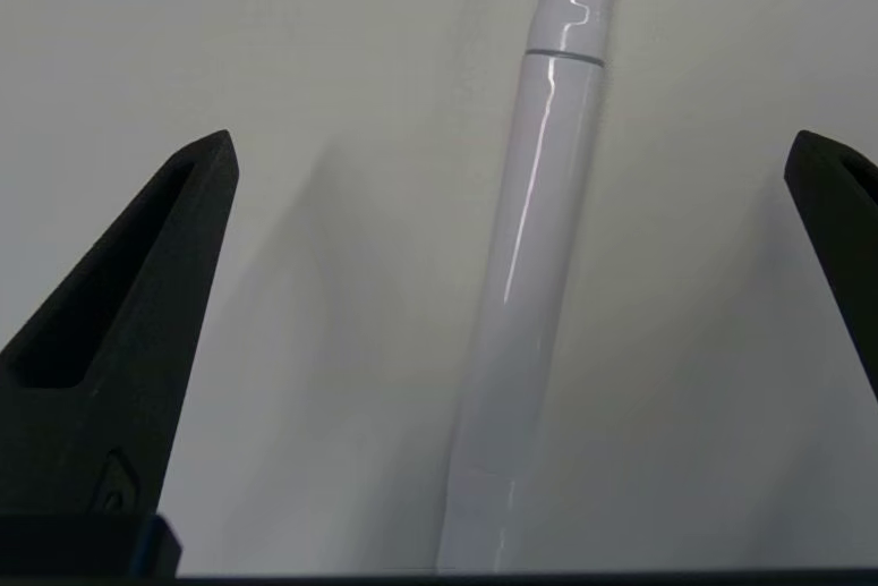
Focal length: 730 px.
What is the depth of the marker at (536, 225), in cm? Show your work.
Real size ~ 1.7 cm
Opposite edges: (495, 218), (574, 232)
Apparent size = sqrt((574 - 495)**2 + (232 - 218)**2) = 80 px
Distance = focal length * real size / apparent size = 730 * 1.7 / 80 = 15.5 cm
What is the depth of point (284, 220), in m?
0.162
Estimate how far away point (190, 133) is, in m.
0.166
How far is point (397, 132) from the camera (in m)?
0.160
